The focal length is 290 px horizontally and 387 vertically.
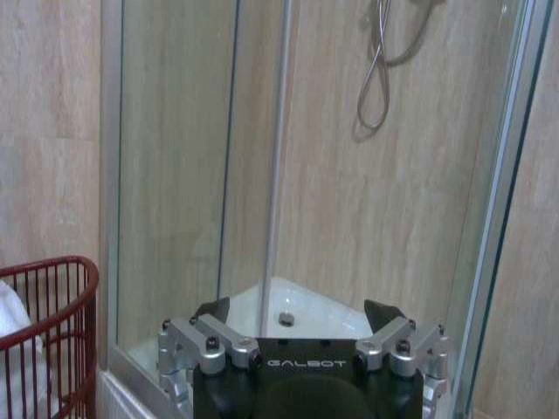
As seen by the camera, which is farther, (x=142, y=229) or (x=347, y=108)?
(x=347, y=108)

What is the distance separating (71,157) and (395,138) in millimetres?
1089

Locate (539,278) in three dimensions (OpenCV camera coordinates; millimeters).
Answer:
(862, 166, 957)

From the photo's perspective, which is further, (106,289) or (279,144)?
(279,144)

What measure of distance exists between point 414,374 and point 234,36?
1.051 m

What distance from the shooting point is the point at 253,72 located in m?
1.137

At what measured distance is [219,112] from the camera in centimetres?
97.6

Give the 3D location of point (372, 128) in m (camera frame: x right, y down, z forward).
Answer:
(0.379, -0.268, 1.214)

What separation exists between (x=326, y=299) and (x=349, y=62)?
812 millimetres

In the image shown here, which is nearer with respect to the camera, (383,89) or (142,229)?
(142,229)

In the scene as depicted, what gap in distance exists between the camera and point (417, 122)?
1.126 m

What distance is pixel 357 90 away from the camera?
1.237 metres

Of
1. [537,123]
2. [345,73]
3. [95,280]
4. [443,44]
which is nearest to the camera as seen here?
[95,280]

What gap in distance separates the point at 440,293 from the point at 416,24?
795 millimetres

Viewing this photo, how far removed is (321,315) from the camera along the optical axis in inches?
50.78

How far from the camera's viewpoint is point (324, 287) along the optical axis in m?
1.352

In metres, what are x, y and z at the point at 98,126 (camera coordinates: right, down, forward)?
(-0.462, -0.162, 0.711)

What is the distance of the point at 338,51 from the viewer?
1273 mm

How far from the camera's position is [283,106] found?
1.331m

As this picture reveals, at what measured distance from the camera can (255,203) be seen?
125.6cm

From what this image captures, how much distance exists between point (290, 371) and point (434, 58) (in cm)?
121.9

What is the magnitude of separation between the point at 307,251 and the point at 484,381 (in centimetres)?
78.4

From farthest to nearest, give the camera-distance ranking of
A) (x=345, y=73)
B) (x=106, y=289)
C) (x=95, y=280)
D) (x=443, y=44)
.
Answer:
(x=345, y=73) > (x=443, y=44) > (x=106, y=289) > (x=95, y=280)
